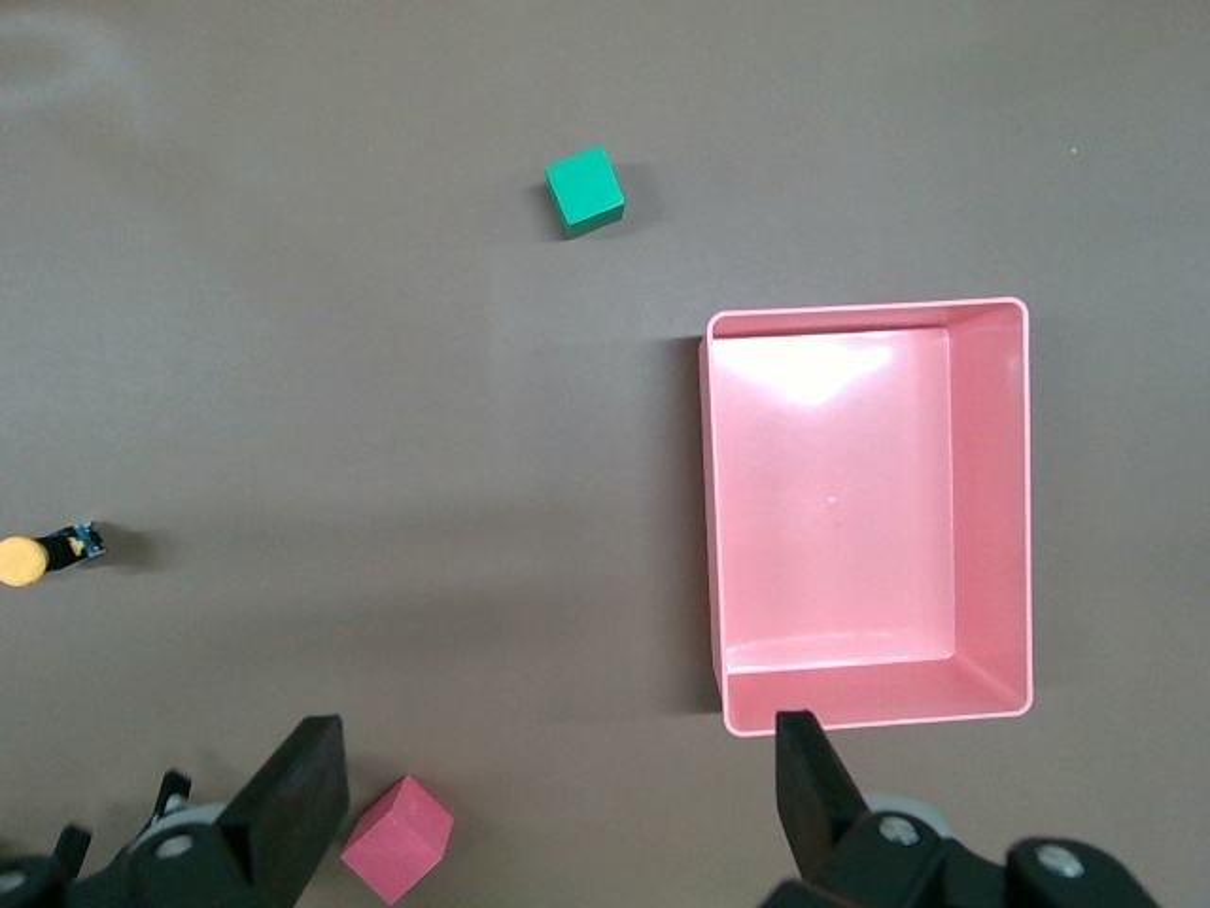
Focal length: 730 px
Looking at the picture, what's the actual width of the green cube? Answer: around 4.9 centimeters
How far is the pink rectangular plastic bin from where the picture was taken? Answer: around 63.9 centimeters
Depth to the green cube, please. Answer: around 57.4 centimeters
